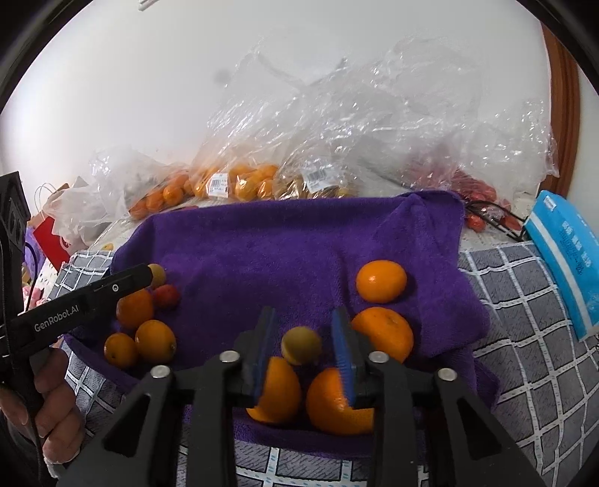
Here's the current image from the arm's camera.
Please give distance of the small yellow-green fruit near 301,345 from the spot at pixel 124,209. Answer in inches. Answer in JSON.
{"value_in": 15.9}
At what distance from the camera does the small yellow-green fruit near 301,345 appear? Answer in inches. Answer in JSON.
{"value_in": 5.0}
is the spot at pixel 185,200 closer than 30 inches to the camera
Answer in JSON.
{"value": true}
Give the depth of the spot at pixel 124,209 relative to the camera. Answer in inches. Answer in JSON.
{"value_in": 12.6}
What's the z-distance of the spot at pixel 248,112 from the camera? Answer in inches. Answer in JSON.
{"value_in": 11.3}
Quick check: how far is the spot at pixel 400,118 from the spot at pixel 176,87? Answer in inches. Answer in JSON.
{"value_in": 16.2}
